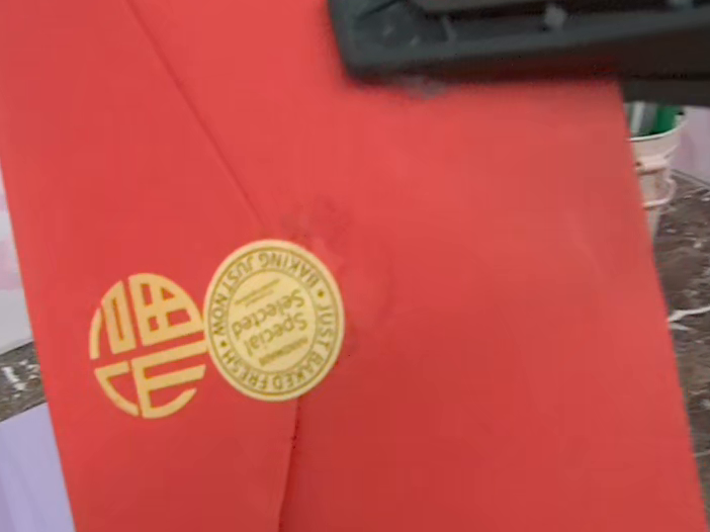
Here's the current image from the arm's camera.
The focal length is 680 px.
| the gold emblem at [148, 315] to the round gold sticker at [275, 315] straight line | 24 millimetres |
| the round gold sticker est. width | 24 millimetres |
| depth at the round gold sticker | 116 millimetres |
